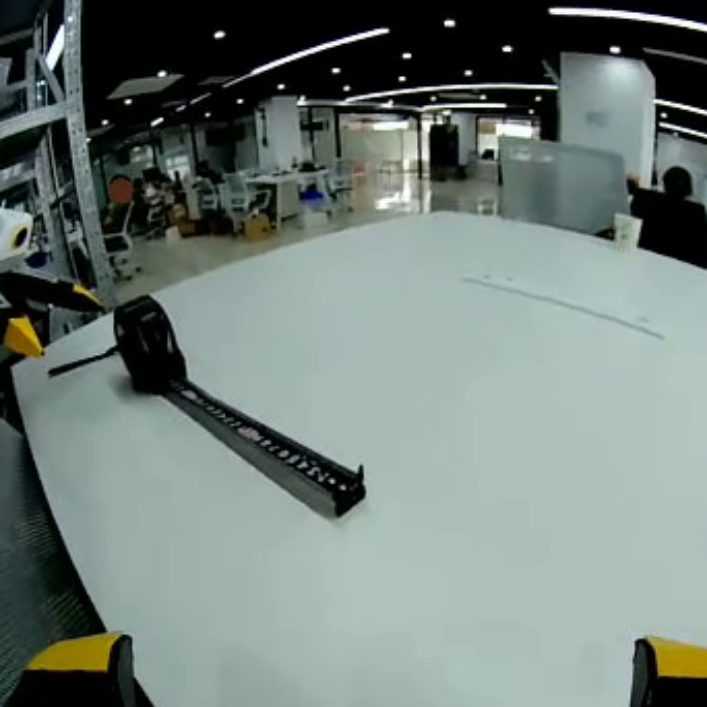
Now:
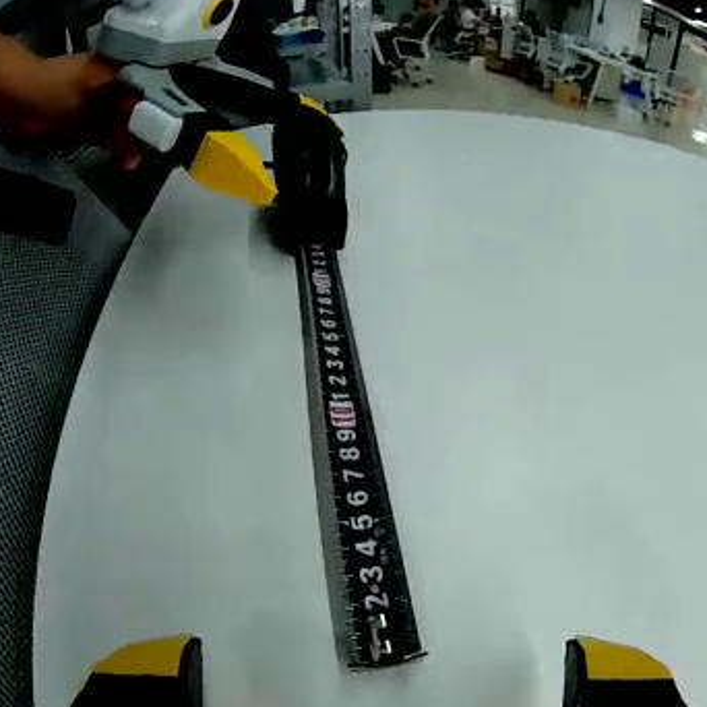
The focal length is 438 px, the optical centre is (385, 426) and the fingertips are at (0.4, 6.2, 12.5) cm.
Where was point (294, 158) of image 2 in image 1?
[131, 337]
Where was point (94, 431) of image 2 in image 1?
[93, 549]
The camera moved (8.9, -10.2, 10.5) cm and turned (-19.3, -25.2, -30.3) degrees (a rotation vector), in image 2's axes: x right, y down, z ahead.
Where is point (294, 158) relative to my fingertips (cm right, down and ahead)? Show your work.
Match in image 1: (131, 337)
Lens distortion: too large to triangulate
Estimated depth: about 23.9 cm
Right of the camera: about -5.8 cm
Down from the camera: about -17.3 cm
Offset = (right, down, depth) - fingertips = (-5.8, -17.3, 23.9) - (0.4, 6.2, 12.5) = (-6.2, -23.5, 11.4) cm
Between the fingers? no
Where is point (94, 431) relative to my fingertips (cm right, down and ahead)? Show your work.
Match in image 1: (93, 549)
Lens distortion: significant, but it mostly cancels in the depth
Corrected for the turn = (93, 549) rotated by (19.3, 25.2, 30.3) degrees = (330, 303)
Shift in x = 330 - 94 = 236 px
Pixels from centre = 330 - 385 = -55 px
Depth = (focal length * move right - pixels from centre * move ahead) / shift = (438 * 8.9 - (-55) * 10.5) / 236 = (3898.2 - (-577.5)) / 236 = 4475.7 / 236 = 19.0 cm
Right of the camera: about -15.0 cm
Down from the camera: about 0.2 cm
Offset = (right, down, depth) - fingertips = (-15.0, 0.2, 19.0) - (0.4, 6.2, 12.5) = (-15.4, -6.0, 6.5) cm
Between the fingers? no
